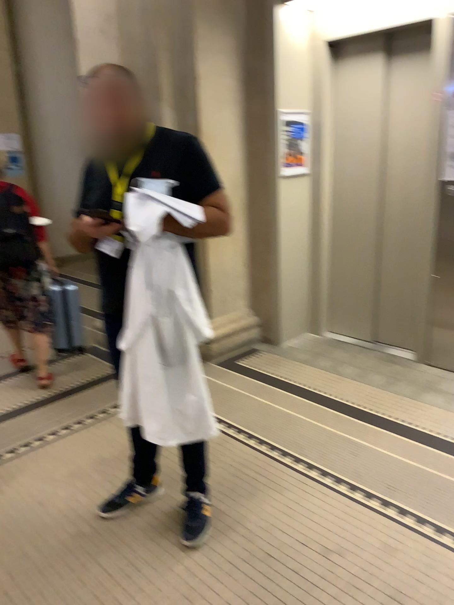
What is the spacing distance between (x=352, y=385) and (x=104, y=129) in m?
2.31

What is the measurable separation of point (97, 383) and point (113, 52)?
7.29 feet

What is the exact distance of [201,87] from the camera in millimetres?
3354

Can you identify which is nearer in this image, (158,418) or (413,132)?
(158,418)

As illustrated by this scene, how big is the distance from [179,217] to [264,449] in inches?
58.2

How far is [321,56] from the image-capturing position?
11.9 feet

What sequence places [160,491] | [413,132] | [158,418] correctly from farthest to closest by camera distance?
[413,132], [160,491], [158,418]

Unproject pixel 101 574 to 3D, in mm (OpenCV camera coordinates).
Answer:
(-469, 1016, 1874)

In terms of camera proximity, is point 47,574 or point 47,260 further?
point 47,260

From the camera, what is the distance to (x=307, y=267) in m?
4.00

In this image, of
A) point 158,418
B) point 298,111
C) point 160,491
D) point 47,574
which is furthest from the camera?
point 298,111

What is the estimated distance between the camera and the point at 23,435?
2.86 m

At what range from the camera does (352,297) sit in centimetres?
402

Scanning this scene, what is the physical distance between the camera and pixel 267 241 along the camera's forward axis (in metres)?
3.82

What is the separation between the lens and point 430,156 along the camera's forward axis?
3.33 metres

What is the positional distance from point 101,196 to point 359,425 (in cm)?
187

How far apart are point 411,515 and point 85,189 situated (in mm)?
1862

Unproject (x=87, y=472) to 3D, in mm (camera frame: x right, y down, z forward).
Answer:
(-691, 846, 2482)

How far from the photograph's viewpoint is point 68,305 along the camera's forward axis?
3.50m

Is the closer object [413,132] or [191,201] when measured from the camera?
[191,201]

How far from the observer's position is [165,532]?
2.06 m

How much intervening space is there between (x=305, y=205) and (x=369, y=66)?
3.41 ft

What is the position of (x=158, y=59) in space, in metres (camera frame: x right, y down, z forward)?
(-0.45, -1.57, 3.27)
